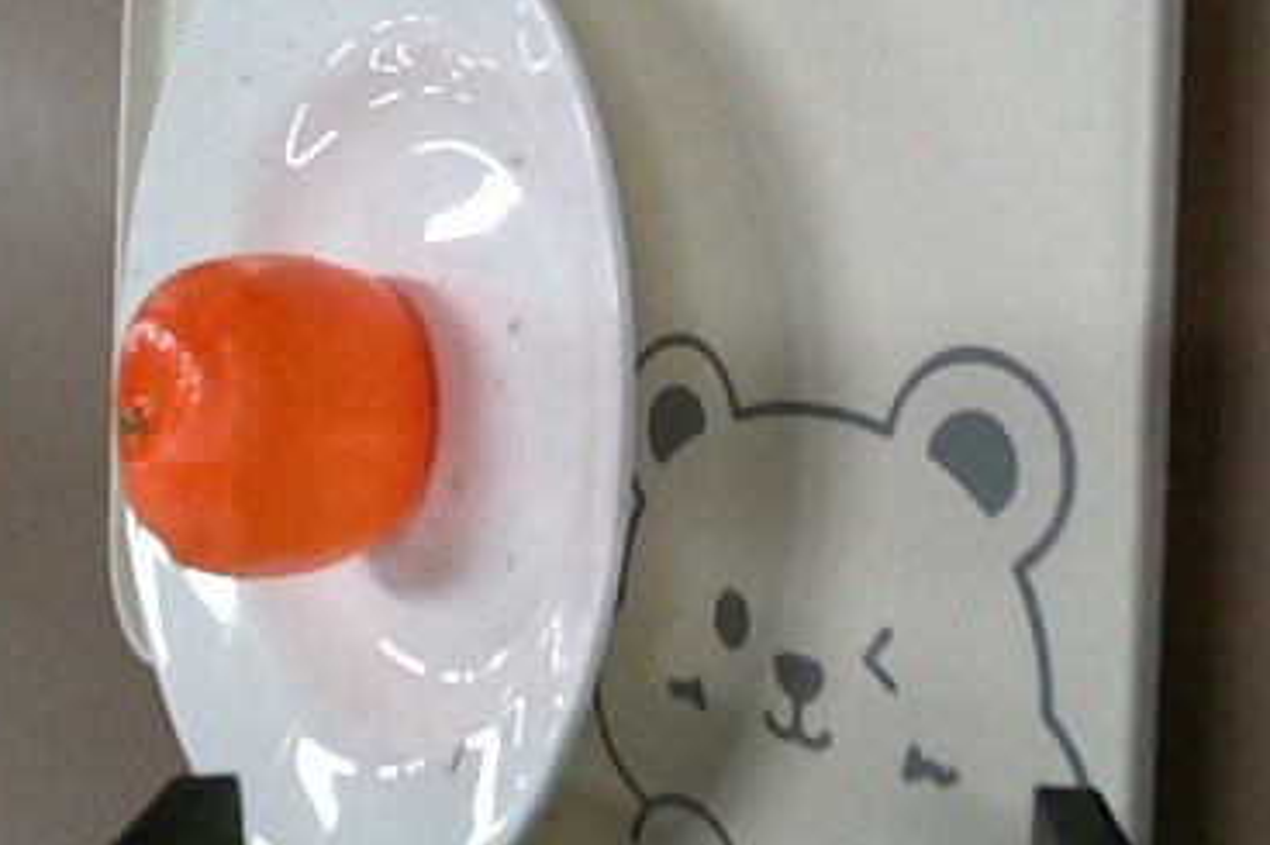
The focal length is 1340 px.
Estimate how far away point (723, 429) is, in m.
0.25
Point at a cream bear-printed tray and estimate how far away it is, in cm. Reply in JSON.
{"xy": [1005, 15], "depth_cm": 20.4}
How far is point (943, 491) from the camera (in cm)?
21.1
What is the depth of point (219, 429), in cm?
27.3
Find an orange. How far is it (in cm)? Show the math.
Position in the image: (274, 419)
Edge pixels: (277, 256), (277, 574)
Span in the image = 574 − 256 = 318 px
Real span ≈ 6.9 cm
Distance = focal length × real span ÷ span in the image = 1340 × 6.9 ÷ 318 = 29.1 cm
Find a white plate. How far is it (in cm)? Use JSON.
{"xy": [443, 118], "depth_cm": 30.7}
